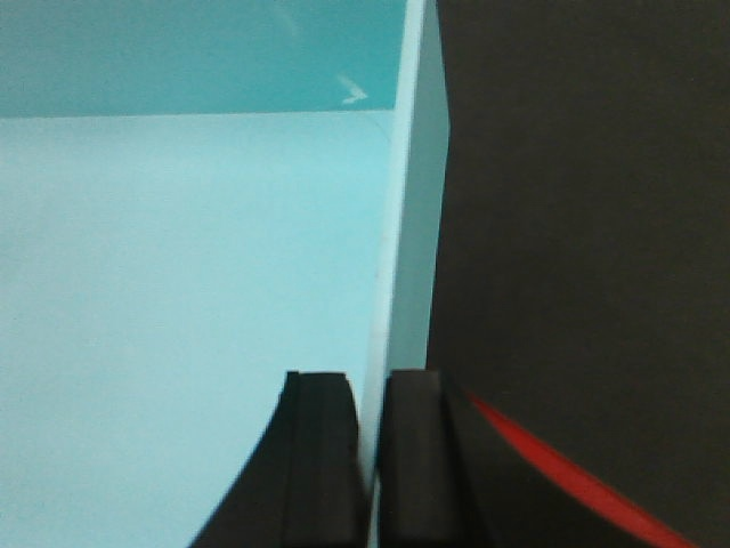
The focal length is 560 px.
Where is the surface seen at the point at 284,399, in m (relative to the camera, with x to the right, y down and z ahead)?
(-0.015, 0.026, 0.103)

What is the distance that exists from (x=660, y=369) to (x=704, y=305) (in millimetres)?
63

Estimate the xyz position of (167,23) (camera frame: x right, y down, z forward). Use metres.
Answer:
(-0.076, -0.090, 0.219)

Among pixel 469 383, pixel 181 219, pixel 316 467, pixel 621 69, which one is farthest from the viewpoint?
pixel 621 69

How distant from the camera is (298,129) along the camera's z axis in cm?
25.0

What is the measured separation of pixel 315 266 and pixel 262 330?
0.109 feet

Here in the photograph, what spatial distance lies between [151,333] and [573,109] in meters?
0.461

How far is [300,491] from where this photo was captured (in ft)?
0.257

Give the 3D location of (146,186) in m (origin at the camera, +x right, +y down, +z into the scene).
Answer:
(-0.097, -0.031, 0.251)

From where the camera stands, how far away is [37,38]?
236 millimetres

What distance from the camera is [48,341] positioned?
0.245m

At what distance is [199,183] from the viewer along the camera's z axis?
247 mm

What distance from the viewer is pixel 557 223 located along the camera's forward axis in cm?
49.7

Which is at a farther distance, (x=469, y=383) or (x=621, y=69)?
(x=621, y=69)

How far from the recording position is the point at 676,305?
446 millimetres

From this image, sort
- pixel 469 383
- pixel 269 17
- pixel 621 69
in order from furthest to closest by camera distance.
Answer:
pixel 621 69
pixel 469 383
pixel 269 17

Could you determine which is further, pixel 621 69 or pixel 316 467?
pixel 621 69

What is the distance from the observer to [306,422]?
9.5cm

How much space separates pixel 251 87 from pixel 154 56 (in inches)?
1.60

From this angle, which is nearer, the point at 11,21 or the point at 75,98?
the point at 11,21

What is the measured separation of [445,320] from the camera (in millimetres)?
478

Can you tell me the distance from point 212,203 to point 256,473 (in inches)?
7.00

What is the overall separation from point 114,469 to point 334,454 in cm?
17.6
